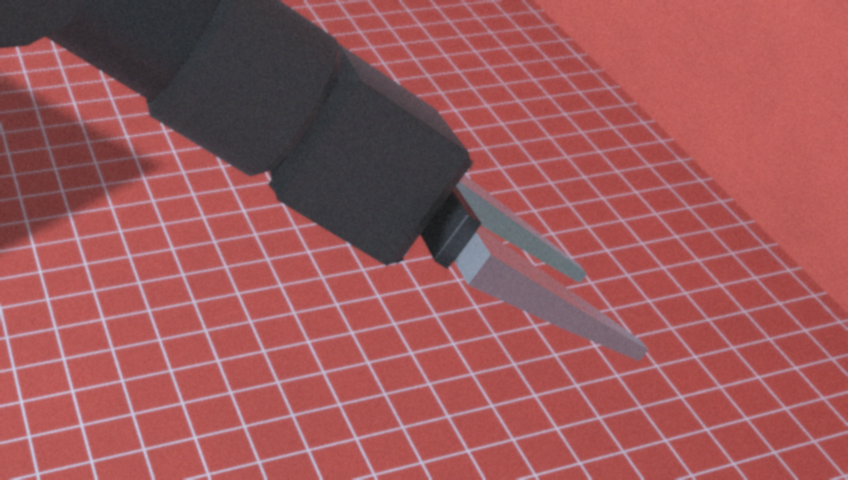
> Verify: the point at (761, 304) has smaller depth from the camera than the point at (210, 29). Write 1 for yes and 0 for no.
0
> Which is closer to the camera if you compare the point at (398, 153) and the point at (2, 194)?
the point at (398, 153)
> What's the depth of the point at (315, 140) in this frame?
about 38.8 cm
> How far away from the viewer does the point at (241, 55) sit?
about 37.4 cm
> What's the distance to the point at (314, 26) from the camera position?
about 39.7 cm
